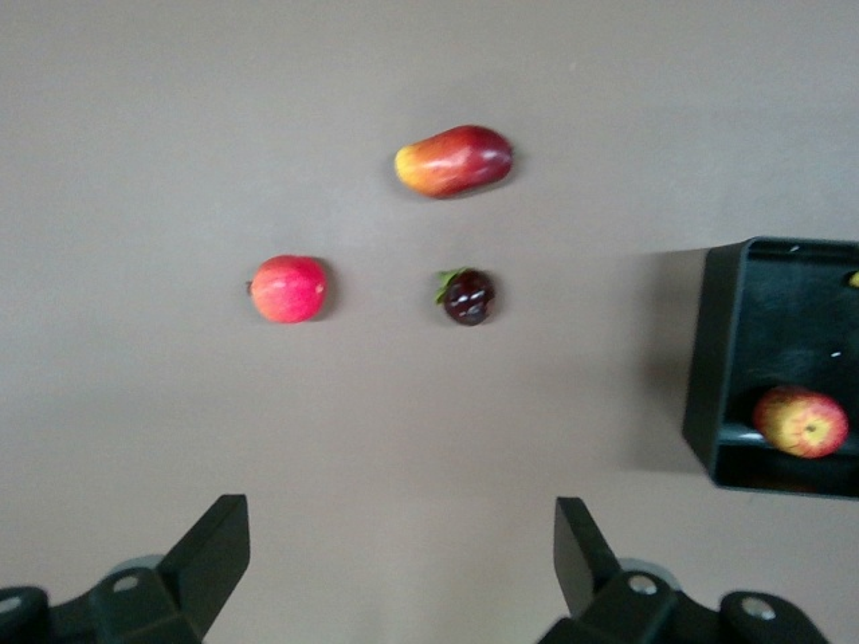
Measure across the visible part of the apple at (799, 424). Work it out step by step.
Actual size ≈ 6.8 cm
Edge pixels: (790, 454), (811, 390)
Size in the image = √((811 - 790)² + (454 - 390)²) = 67 px
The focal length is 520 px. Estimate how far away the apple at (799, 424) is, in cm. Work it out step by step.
Depth = focal length × actual size / size in the image = 520 × 6.8 / 67 = 52.8 cm
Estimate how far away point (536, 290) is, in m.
0.586
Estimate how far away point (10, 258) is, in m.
0.643
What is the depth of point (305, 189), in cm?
59.5
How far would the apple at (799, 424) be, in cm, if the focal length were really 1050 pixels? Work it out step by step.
Depth = focal length × actual size / size in the image = 1050 × 6.8 / 67 = 106.6 cm
